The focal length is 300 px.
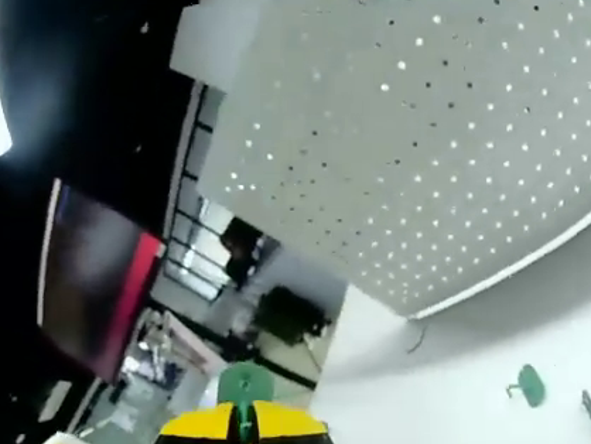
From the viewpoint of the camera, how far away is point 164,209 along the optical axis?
4.799 m

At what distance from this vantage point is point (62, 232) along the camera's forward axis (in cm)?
59.5

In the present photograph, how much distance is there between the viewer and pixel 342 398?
452mm

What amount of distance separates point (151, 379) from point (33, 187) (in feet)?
11.822

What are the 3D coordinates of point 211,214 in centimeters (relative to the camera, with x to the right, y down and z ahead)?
(-142.0, -14.7, 496.7)

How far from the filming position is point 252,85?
25.7cm

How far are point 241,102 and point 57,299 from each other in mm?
812

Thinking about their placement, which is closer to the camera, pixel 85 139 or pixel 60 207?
pixel 60 207

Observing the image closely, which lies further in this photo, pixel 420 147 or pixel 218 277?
pixel 218 277

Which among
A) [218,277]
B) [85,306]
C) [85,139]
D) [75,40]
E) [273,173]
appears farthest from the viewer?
[218,277]

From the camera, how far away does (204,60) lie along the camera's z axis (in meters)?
2.576

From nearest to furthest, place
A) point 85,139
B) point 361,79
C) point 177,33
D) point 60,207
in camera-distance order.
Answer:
1. point 361,79
2. point 60,207
3. point 85,139
4. point 177,33

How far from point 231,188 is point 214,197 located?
0.114 ft

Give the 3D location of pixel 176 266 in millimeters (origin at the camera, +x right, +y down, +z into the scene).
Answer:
(-2282, 833, 5384)

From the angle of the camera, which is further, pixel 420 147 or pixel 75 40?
pixel 75 40

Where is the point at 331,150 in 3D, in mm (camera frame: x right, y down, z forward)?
(36, -69, 283)

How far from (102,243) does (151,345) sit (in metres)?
4.426

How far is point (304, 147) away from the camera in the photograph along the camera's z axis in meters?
0.290

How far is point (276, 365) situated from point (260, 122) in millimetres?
816

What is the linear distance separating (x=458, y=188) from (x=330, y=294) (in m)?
2.480

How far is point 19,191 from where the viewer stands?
1.630m

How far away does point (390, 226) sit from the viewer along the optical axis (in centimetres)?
32.3

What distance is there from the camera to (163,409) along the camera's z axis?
3.718 m
